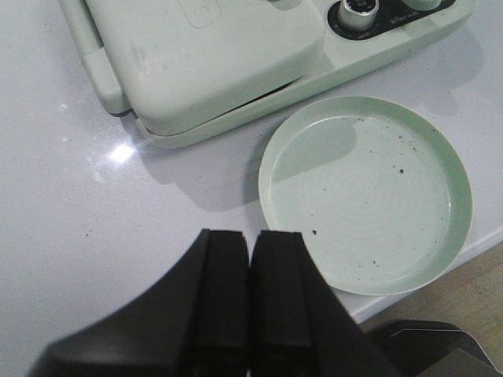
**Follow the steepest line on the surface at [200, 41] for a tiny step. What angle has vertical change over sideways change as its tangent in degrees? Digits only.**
7

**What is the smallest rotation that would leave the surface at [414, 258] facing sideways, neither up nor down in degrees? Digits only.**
89

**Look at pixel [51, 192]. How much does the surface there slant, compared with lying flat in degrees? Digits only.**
0

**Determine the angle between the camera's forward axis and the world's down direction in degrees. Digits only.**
20

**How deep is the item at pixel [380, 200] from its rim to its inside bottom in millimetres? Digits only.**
14

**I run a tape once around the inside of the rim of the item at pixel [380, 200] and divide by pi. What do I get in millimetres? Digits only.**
172

